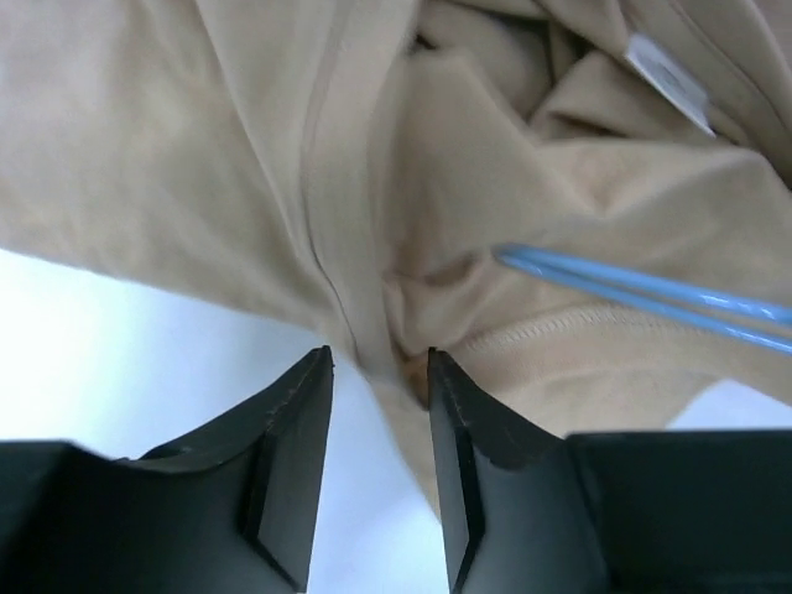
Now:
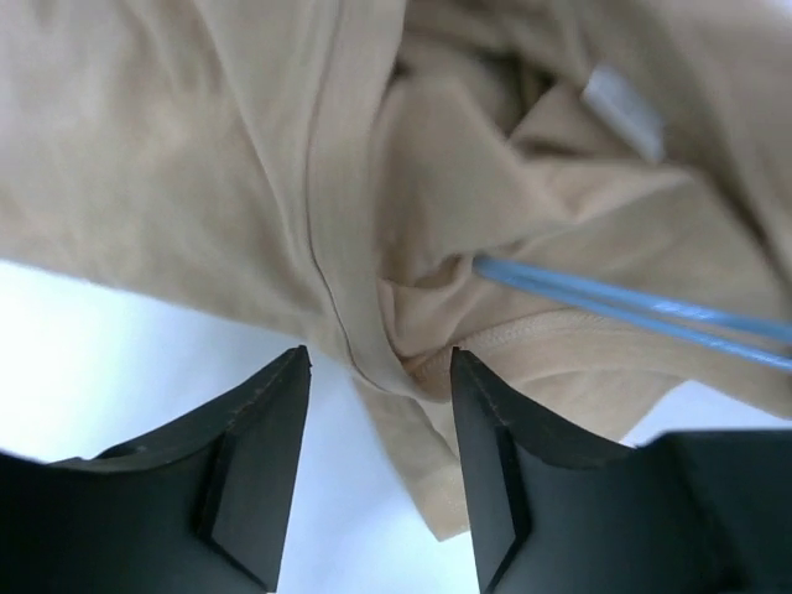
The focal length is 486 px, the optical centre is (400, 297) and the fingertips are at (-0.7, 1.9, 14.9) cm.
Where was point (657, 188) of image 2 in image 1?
[701, 174]
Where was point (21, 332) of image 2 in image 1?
[23, 318]
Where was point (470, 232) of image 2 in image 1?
[486, 227]
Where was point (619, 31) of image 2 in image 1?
out of view
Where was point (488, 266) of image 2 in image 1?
[511, 254]
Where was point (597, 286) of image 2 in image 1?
[635, 276]
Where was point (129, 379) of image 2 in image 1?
[134, 368]
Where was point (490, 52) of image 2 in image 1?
[516, 15]
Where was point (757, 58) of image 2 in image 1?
out of view
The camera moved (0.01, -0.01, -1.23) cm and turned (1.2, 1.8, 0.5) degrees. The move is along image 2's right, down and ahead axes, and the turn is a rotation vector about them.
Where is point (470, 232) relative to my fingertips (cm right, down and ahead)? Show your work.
Match in image 1: (486, 227)
Lens distortion: small
Corrected for the turn = (486, 227) rotated by (-1.2, -1.8, -0.5) degrees = (470, 237)
Disparity in y = 237 − 232 = 5 px, too small to triangulate
Estimated depth ≈ 14.1 cm
Right of the camera = (x − centre x) × depth / focal length = (470 − 400) × 14.1 / 486 = 2.0 cm
Down from the camera = (y − centre y) × depth / focal length = (232 − 297) × 14.1 / 486 = -1.9 cm
From the fingertips = (right, down, depth) − fingertips = (2.0, -1.9, 14.1) − (-0.7, 1.9, 14.9) = (2.7, -3.8, -0.8) cm
Between the fingers? no
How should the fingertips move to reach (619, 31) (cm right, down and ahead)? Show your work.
Match in image 1: out of view, so can't triangulate
Estimated depth ≈ 14.6 cm
Right of the camera = (x − centre x) × depth / focal length = (619 − 400) × 14.6 / 486 = 6.6 cm
Down from the camera = (y − centre y) × depth / focal length = (31 − 297) × 14.6 / 486 = -8.0 cm
From the fingertips = (right, down, depth) − fingertips = (6.6, -8.0, 14.6) − (-0.7, 1.9, 14.9) = (7.3, -9.9, -0.3) cm
Between the fingers? no
